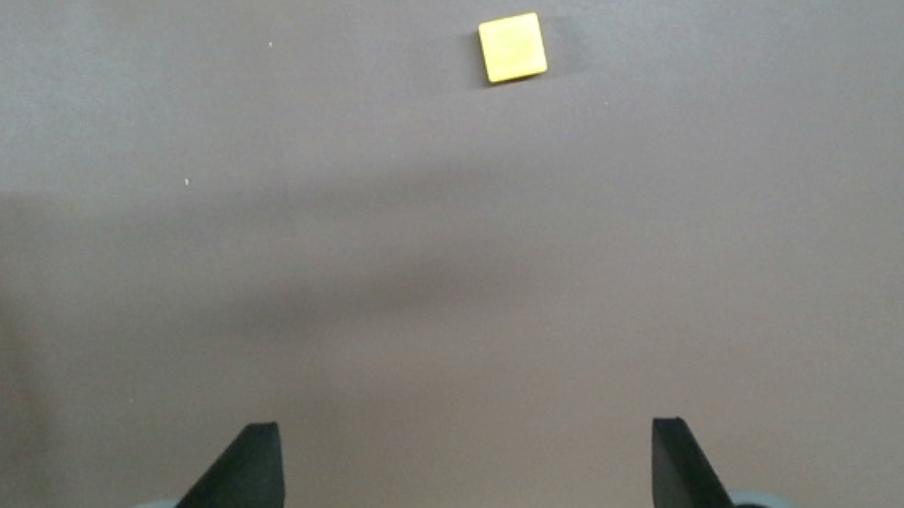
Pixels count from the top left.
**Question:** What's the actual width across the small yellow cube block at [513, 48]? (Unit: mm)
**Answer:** About 49 millimeters, judging by the image.

